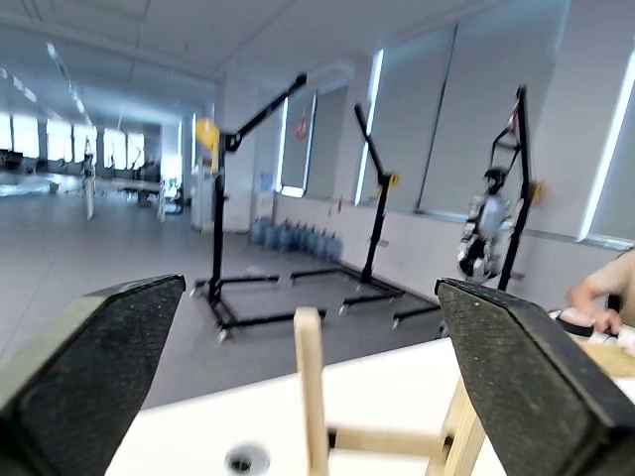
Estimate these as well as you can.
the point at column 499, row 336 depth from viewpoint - 0.066 m
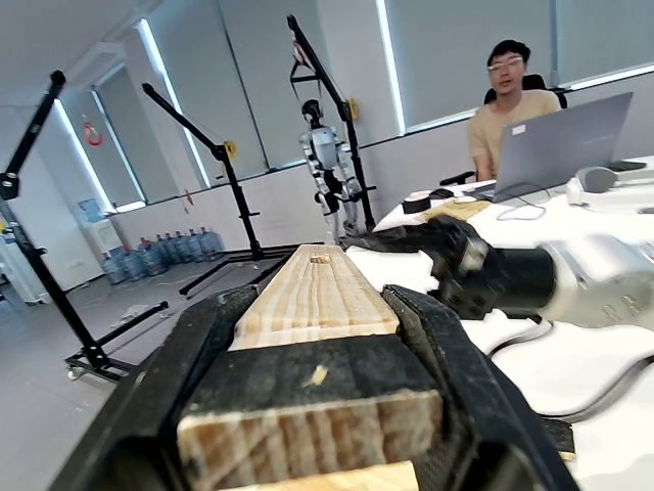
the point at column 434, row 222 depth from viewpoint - 0.265 m
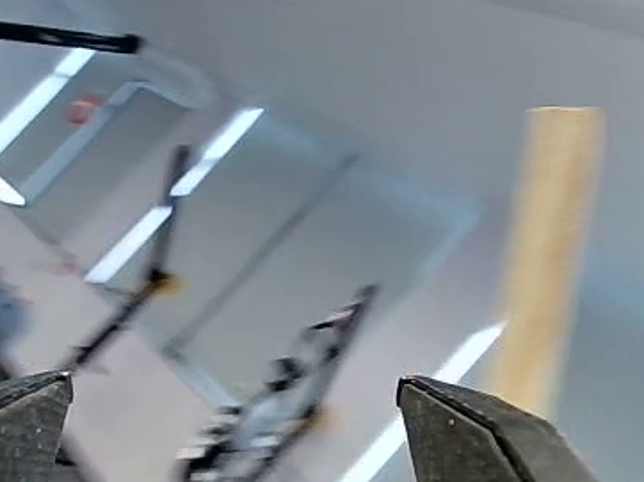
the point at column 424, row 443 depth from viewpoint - 0.089 m
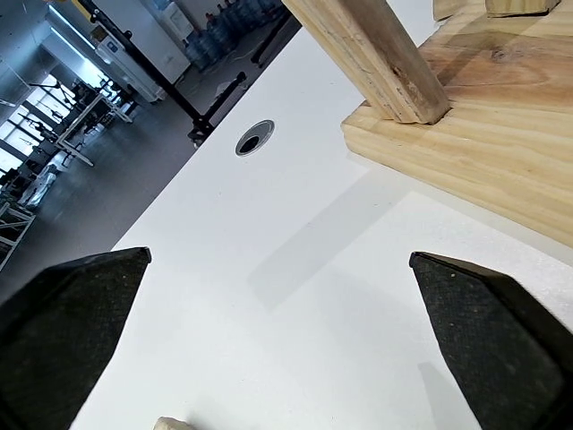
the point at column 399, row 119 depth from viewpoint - 0.165 m
